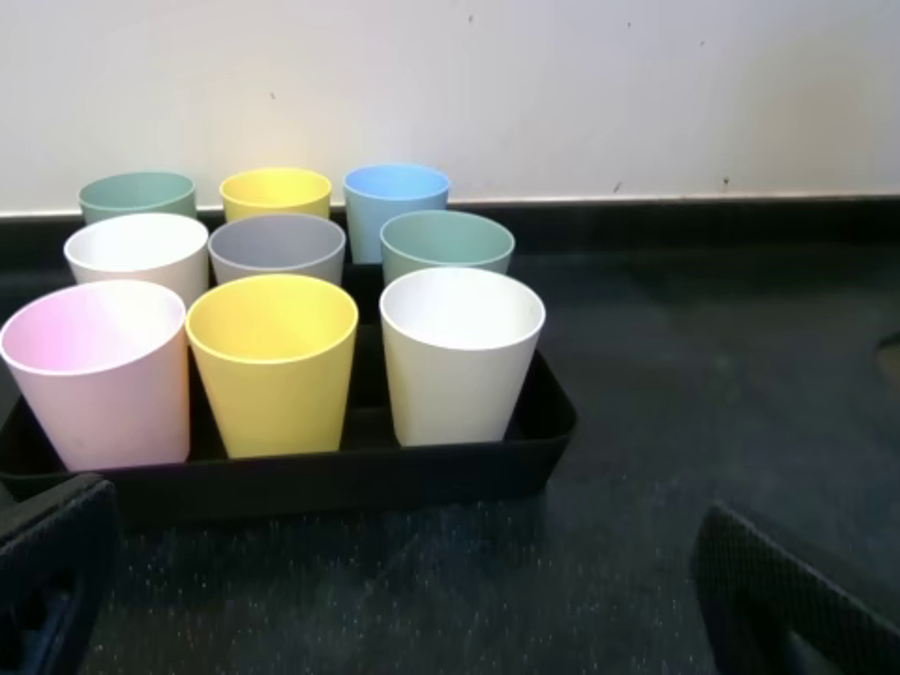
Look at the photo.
Question: What's the fingertip-to-target distance if the target is the tray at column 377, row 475?
a: 15.3in b: 7.4in
Answer: b

Question: How far does the pink cup at column 94, row 344 sit from the gripper fingertips?
a: 9.9in b: 17.5in
Answer: a

Question: Estimate how far from the lens the green cup at column 428, row 237 is.
a: 15.8in b: 9.9in
Answer: a

Question: If the end effector travels 16in straight along where it's pointed, does it stop short of the white cup at column 460, row 315?
a: No b: Yes
Answer: a

Question: Sideways move to line up with the green cup at column 428, row 237, please.
Answer: 0.6in to the right.

